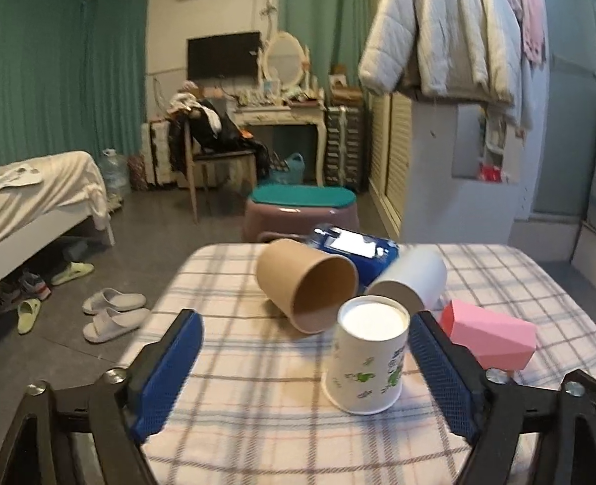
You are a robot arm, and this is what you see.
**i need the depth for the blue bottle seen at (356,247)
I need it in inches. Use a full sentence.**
Looking through the camera, the blue bottle seen at (356,247) is about 14.3 inches away.

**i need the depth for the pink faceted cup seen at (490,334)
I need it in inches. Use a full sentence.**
Looking through the camera, the pink faceted cup seen at (490,334) is about 8.8 inches away.

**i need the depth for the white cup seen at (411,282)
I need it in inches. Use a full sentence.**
Looking through the camera, the white cup seen at (411,282) is about 11.0 inches away.

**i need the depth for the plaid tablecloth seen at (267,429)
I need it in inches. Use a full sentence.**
Looking through the camera, the plaid tablecloth seen at (267,429) is about 8.3 inches away.

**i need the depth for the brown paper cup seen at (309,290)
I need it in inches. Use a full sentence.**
Looking through the camera, the brown paper cup seen at (309,290) is about 14.8 inches away.

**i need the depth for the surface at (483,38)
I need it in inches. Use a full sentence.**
Looking through the camera, the surface at (483,38) is about 31.0 inches away.

